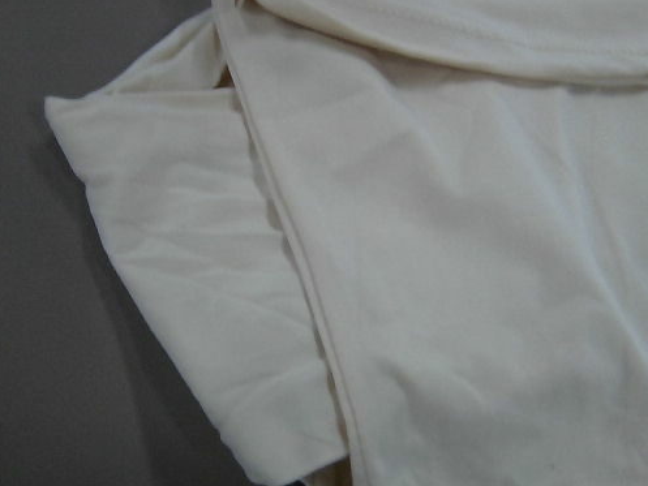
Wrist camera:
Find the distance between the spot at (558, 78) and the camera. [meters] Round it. Roughly 0.26 m.
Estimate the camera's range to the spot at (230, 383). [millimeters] It's 176 mm away.
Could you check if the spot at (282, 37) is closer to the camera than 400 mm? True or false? True.
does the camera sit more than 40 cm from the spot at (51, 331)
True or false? False.
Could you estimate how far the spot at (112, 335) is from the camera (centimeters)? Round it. Maybe 19 cm.
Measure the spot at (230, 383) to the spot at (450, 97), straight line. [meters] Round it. My estimate is 0.14 m.
